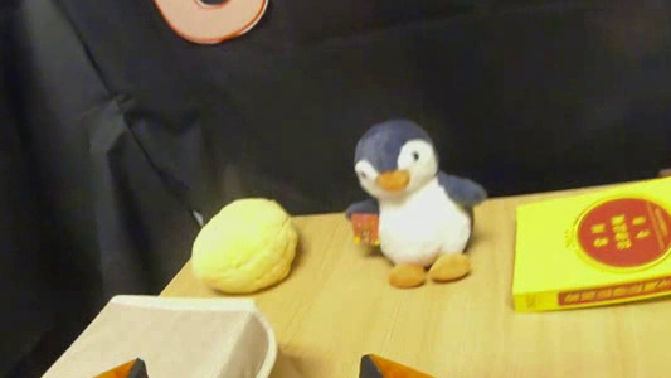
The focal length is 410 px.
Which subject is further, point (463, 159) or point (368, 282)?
point (463, 159)

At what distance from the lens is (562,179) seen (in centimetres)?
67.5

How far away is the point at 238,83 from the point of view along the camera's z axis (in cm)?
84.0

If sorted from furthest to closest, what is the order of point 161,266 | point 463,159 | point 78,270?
1. point 161,266
2. point 78,270
3. point 463,159

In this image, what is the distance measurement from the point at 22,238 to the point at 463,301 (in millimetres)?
908

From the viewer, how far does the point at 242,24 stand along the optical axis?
0.735 metres

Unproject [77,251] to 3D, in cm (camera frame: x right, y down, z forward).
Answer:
(-65.8, 18.7, 90.4)

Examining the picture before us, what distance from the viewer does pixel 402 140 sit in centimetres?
50.0

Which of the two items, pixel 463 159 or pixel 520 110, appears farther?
pixel 463 159

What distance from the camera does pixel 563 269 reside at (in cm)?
41.0

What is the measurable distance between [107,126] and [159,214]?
317 millimetres

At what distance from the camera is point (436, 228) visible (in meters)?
0.521

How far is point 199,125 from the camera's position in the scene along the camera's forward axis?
987 mm

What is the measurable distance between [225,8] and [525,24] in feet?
1.811

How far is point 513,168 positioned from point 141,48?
874 mm

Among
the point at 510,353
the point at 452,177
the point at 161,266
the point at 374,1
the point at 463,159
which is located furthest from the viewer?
the point at 161,266

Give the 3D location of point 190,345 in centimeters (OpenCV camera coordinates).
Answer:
(-11.4, 14.8, 30.0)

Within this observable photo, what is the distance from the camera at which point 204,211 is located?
1123 mm

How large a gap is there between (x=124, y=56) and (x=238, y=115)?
36.8 cm

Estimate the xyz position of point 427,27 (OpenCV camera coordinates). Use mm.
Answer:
(161, -299, 619)

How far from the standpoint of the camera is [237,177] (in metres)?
1.031

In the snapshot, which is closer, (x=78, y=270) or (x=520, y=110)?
(x=520, y=110)

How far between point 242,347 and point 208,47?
736mm
